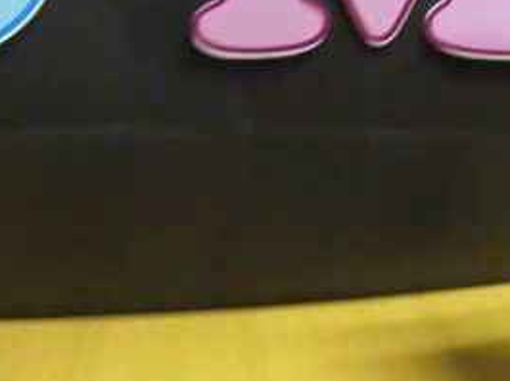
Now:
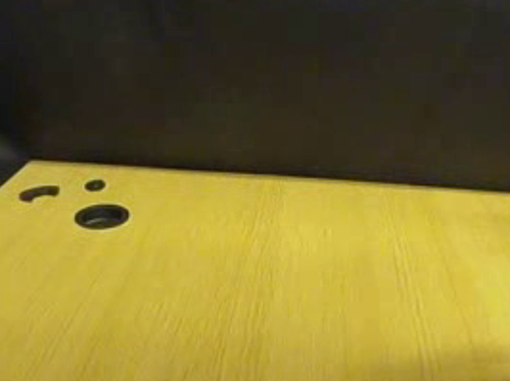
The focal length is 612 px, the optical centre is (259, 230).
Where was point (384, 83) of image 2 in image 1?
[172, 221]
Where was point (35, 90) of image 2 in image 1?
out of view
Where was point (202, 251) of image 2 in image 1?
out of view
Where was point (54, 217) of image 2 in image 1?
out of view
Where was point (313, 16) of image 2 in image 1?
[85, 166]
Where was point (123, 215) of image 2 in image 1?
out of view
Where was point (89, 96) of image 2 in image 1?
out of view
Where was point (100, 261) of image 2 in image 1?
out of view
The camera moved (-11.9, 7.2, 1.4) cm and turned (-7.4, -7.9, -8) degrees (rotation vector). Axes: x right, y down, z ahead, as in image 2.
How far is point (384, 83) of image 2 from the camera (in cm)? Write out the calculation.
Match in image 1: (172, 221)
Lens distortion: too large to triangulate
Depth by eye ≈ 57.8 cm
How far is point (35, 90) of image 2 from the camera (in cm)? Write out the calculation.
Match in image 1: out of view, so can't triangulate
Depth by eye ≈ 59.4 cm
